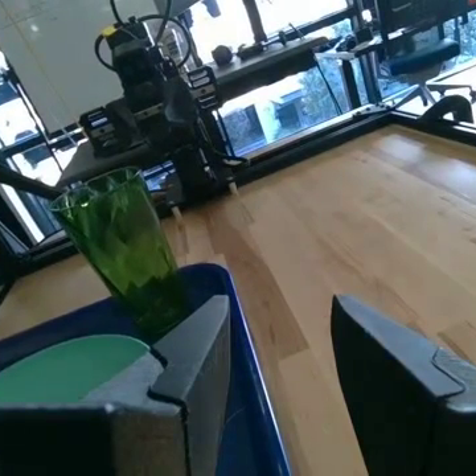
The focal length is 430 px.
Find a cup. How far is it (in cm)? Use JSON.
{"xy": [106, 213], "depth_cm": 38.0}
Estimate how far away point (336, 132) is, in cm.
78.6
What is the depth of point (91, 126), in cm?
56.6
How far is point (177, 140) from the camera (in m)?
0.714
